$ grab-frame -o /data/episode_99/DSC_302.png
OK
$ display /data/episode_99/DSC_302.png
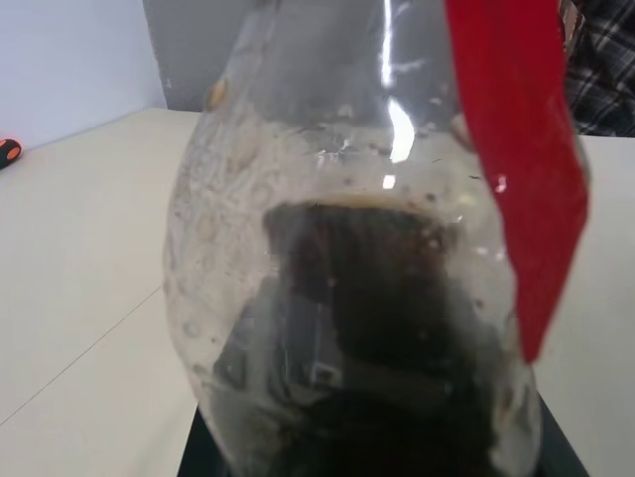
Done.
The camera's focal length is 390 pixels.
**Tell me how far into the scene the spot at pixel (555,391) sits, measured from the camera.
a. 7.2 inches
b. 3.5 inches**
a.

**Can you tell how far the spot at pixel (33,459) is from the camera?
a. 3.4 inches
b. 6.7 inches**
b.

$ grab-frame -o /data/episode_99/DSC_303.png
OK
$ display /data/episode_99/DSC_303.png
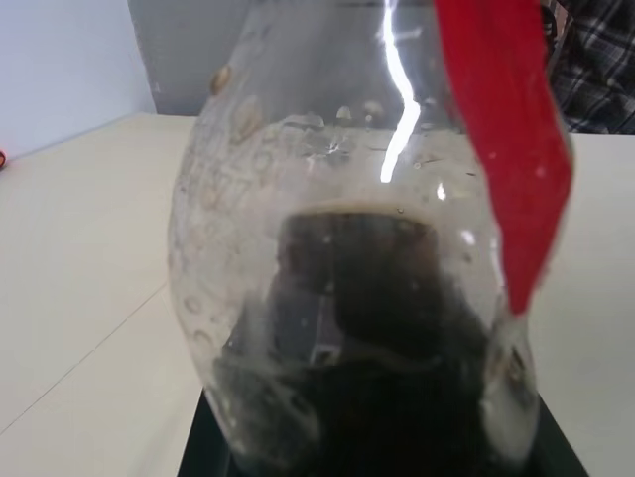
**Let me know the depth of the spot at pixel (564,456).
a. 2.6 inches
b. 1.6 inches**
a.

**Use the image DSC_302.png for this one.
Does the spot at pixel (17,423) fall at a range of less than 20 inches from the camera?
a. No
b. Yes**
b.

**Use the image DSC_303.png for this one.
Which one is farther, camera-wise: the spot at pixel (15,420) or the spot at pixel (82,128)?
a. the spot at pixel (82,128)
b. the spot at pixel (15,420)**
a.

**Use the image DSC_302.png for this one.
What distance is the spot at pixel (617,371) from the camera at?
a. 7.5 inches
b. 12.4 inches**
a.

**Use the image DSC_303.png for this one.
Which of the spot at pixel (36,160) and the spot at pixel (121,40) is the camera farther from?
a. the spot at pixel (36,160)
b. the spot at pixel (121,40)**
b.

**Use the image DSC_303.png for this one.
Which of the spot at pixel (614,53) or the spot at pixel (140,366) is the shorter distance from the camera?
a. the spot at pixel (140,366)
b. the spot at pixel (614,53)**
a.

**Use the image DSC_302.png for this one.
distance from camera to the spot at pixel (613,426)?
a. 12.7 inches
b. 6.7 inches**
b.

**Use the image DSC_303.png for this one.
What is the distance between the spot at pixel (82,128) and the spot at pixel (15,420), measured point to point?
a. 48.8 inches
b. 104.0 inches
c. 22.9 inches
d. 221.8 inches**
c.

